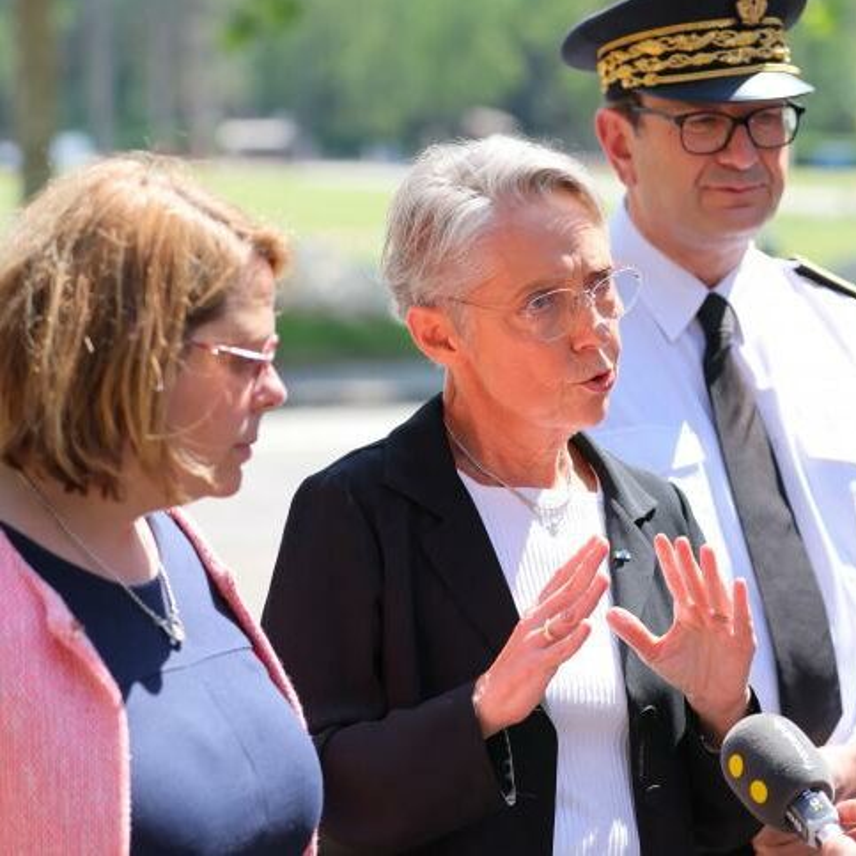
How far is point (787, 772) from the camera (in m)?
5.205
